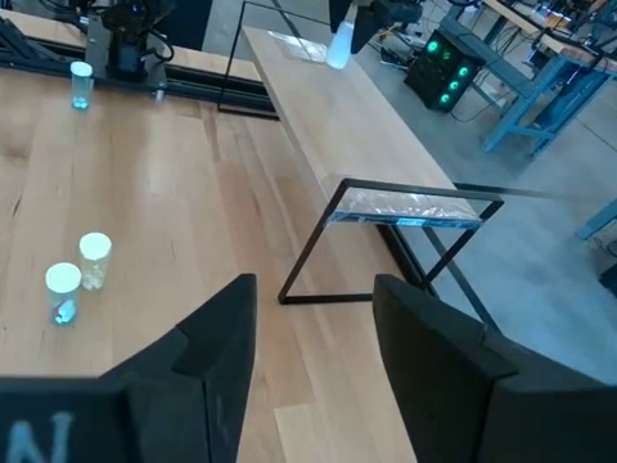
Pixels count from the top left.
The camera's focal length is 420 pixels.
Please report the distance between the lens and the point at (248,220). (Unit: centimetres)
55.5 cm
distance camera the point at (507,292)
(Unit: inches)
86.4 in
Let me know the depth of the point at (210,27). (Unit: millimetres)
2873 mm
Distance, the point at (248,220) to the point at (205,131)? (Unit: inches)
7.8 in
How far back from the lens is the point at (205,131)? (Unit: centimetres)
65.5 cm
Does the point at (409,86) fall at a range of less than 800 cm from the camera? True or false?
true
